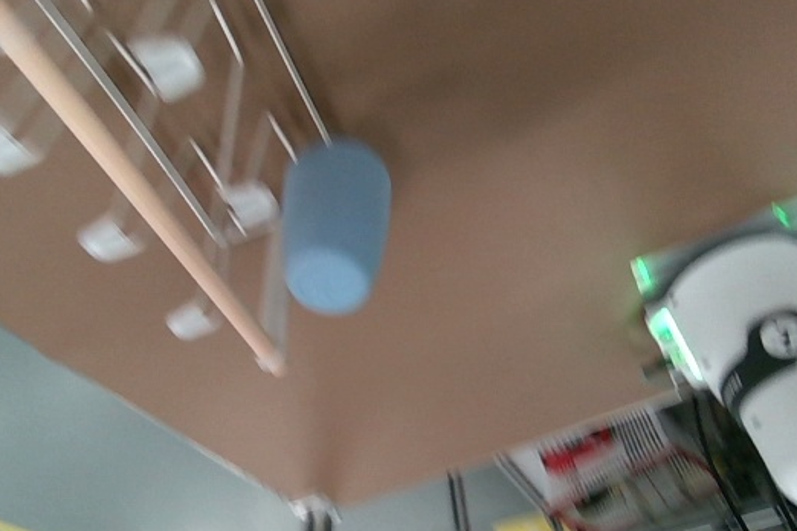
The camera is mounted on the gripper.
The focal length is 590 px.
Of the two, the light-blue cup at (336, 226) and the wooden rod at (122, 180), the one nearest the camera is the wooden rod.
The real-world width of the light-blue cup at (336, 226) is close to 70 millimetres.
